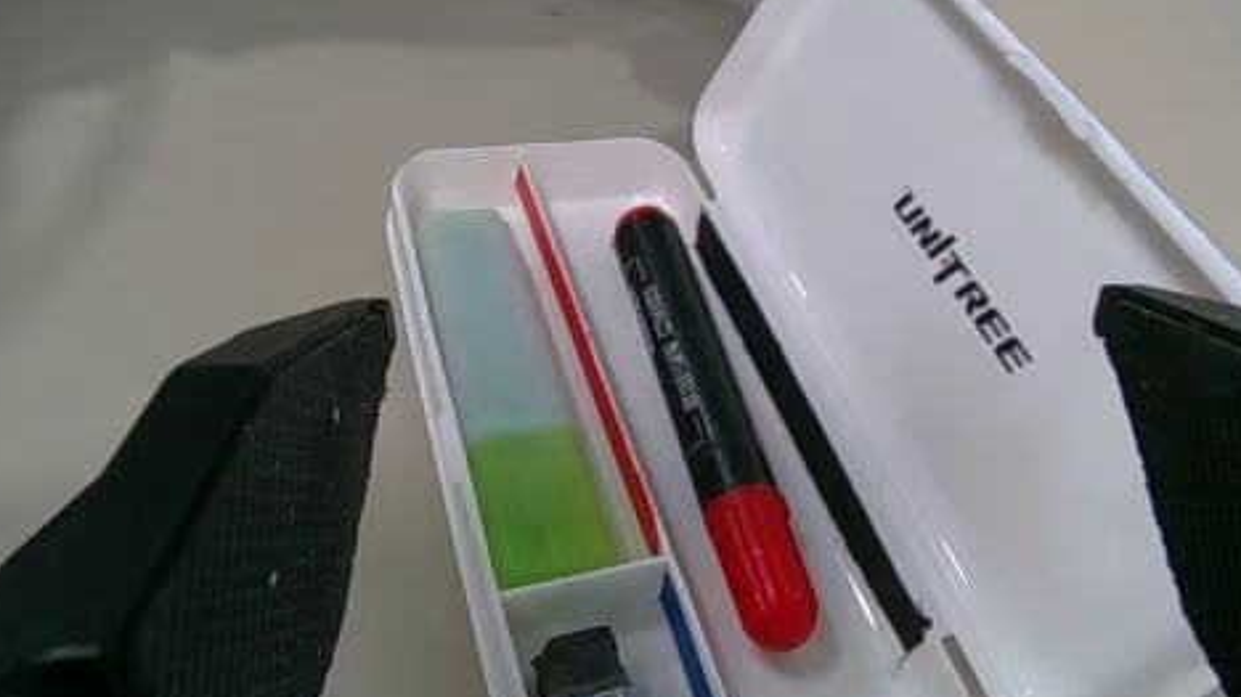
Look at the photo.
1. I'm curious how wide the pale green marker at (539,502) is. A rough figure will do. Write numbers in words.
Three centimetres.
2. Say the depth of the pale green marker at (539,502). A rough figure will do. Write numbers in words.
Twenty-three centimetres.
